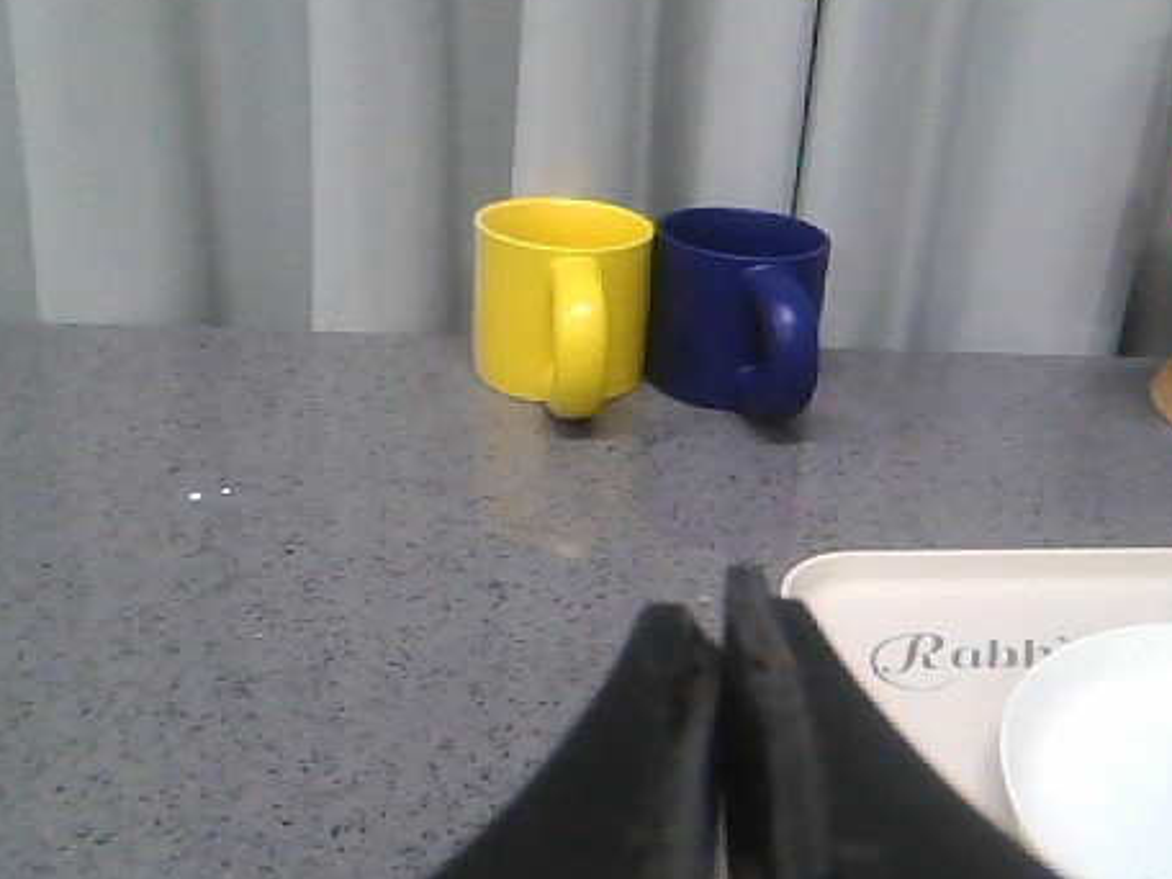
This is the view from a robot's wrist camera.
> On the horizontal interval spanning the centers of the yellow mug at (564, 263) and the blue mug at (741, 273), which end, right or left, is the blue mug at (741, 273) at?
right
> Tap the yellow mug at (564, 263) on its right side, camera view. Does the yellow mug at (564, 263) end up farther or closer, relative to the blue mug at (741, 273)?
farther
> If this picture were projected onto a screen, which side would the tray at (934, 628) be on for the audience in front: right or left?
right
